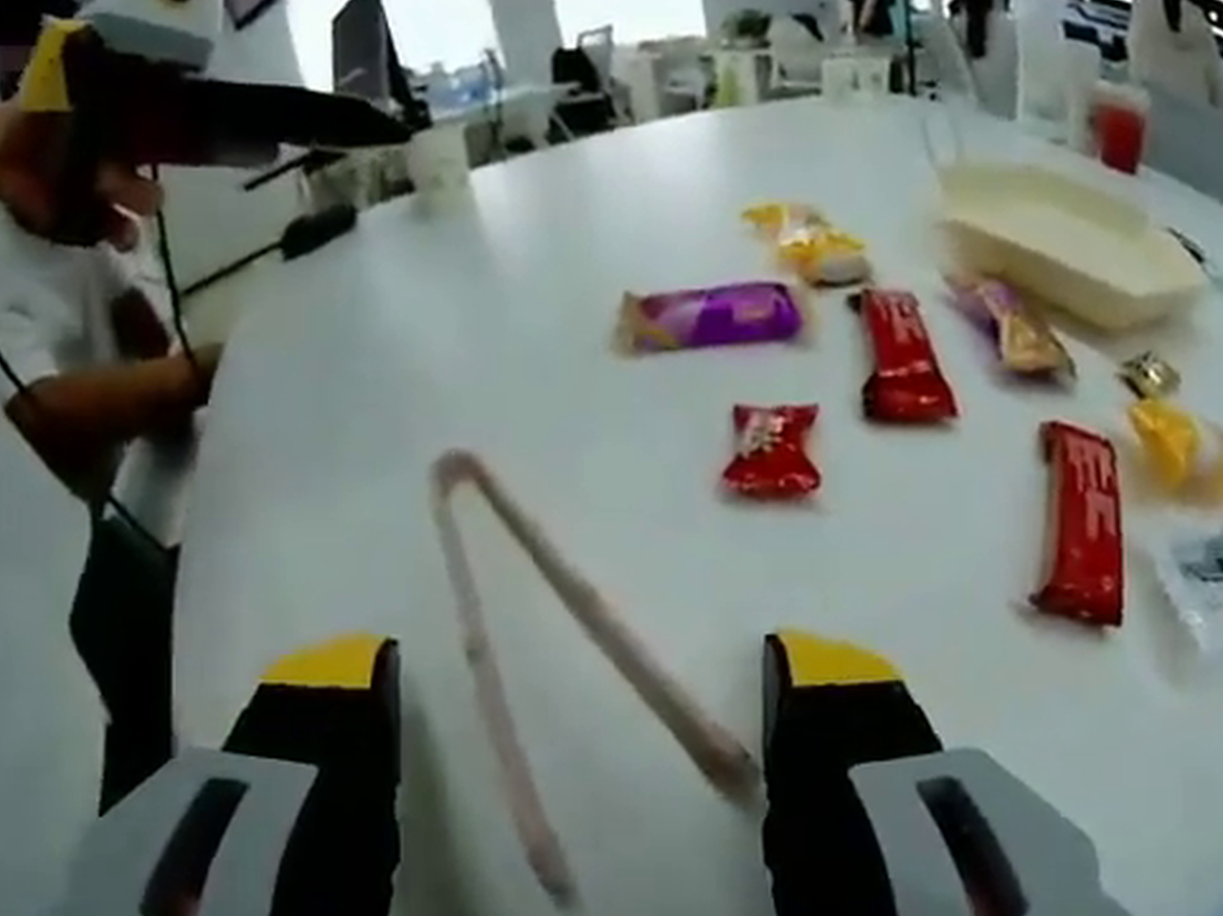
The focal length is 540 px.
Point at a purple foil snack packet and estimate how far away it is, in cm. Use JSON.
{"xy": [744, 313], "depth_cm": 22.2}
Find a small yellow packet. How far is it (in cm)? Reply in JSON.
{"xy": [830, 257], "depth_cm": 25.7}
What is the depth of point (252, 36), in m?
2.920
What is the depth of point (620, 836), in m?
0.086
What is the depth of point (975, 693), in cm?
8.9
